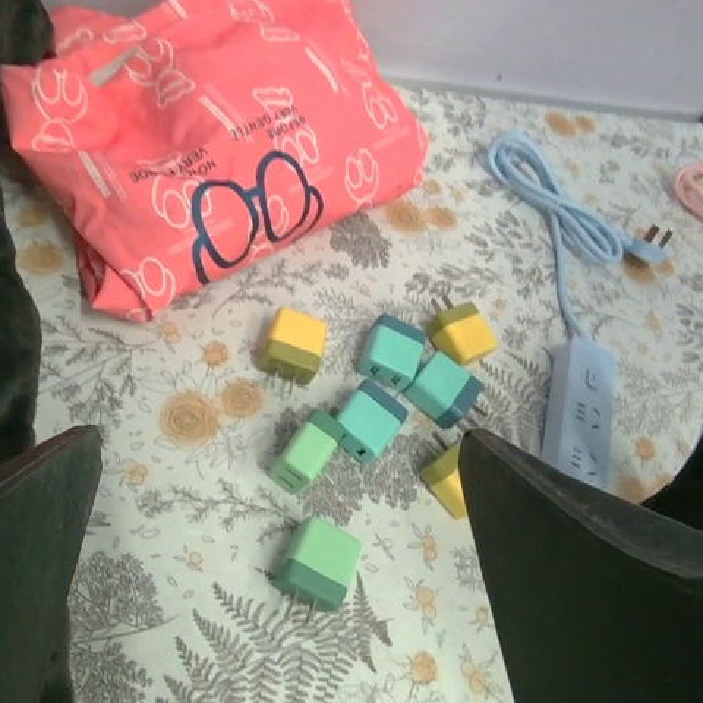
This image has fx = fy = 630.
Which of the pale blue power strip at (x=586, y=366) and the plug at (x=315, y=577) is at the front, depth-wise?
the plug

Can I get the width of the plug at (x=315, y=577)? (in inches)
1.8 inches

